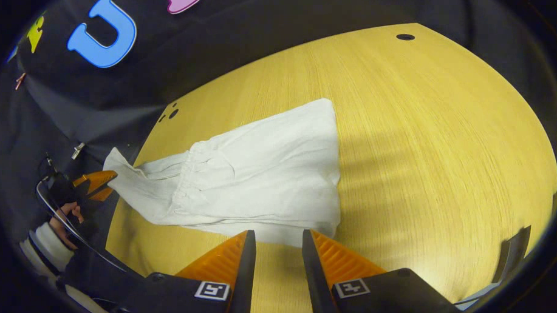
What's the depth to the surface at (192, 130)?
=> 55.2 centimeters.
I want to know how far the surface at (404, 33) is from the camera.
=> 37.6 centimeters.
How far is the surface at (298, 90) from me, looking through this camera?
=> 42.1 centimeters.
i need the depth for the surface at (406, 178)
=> 19.8 centimeters.
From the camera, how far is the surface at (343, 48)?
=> 45.4 centimeters.
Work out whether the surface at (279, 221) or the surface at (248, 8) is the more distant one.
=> The surface at (248, 8).
